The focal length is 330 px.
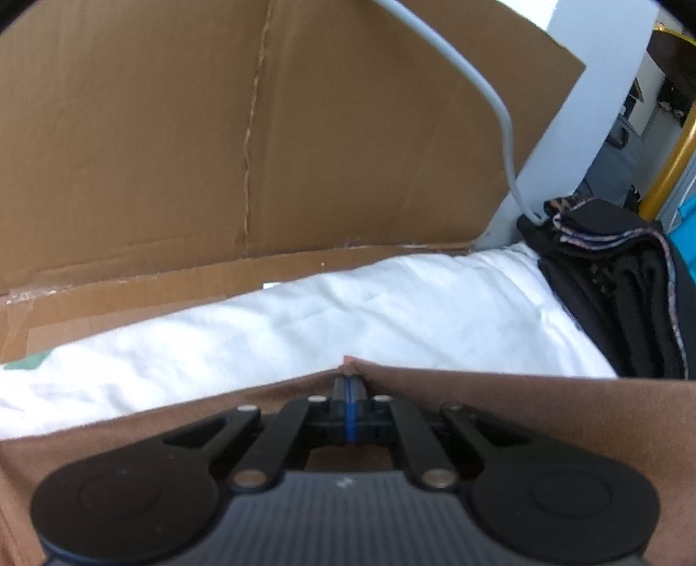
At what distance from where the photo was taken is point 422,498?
5.1cm

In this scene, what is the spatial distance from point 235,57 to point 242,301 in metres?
0.128

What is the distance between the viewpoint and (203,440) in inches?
2.99

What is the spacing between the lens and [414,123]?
16.5 cm

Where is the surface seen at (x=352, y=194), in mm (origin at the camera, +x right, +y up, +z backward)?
(6, 71, -196)

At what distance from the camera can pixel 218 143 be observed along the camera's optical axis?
144 mm

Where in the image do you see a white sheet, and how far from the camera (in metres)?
(305, 314), 0.168 metres

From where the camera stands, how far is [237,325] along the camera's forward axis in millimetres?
156

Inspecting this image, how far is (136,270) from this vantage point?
7.02 inches

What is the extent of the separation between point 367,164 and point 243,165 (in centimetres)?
7.4

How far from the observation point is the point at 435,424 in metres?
0.089

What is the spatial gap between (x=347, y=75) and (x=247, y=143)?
0.064m

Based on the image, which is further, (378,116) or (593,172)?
(593,172)

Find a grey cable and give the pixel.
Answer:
[487, 87]

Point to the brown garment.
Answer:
(544, 414)

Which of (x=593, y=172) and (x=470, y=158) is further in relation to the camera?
(x=593, y=172)

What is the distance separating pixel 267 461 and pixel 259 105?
0.154 m

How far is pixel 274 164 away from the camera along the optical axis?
0.163 meters

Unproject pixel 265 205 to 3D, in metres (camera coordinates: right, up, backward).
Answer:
(-0.048, 0.060, -0.183)

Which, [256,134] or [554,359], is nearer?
[256,134]
